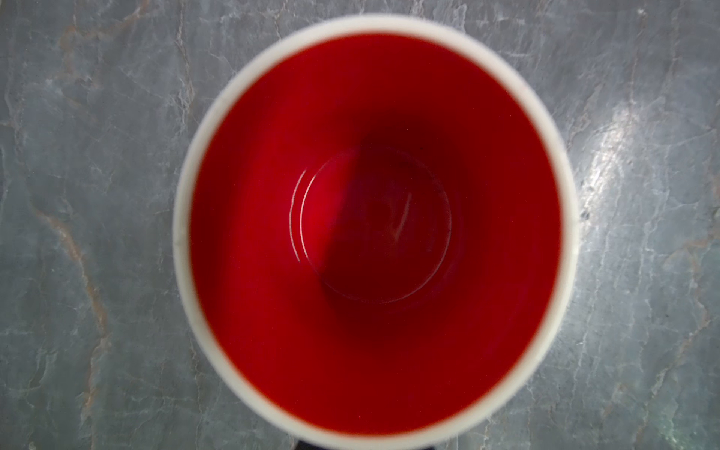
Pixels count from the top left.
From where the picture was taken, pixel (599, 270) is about 12.8 cm away.
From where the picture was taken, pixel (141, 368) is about 15.1 cm away.
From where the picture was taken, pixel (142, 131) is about 14.4 cm away.
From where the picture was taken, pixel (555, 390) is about 13.2 cm away.
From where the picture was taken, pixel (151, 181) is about 14.5 cm away.
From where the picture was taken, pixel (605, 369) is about 13.0 cm away.
